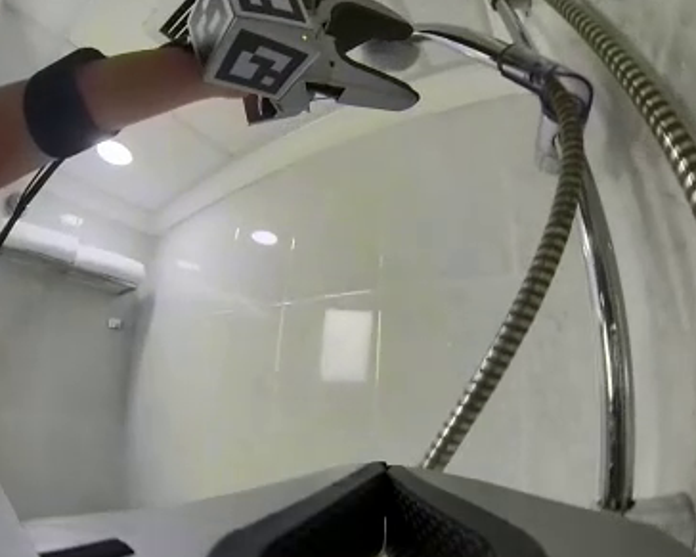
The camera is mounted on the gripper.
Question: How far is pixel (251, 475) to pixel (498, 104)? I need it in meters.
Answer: 0.943 meters.

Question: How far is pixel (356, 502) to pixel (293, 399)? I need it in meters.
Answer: 0.499 meters.

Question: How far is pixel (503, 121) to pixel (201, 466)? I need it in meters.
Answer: 1.059 meters.

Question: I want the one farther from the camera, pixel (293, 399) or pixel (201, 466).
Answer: Pixel (201, 466).

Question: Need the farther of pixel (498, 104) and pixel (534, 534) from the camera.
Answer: Pixel (498, 104).

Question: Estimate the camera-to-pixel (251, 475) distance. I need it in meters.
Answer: 0.536 meters.

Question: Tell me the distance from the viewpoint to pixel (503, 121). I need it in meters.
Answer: 0.490 meters.

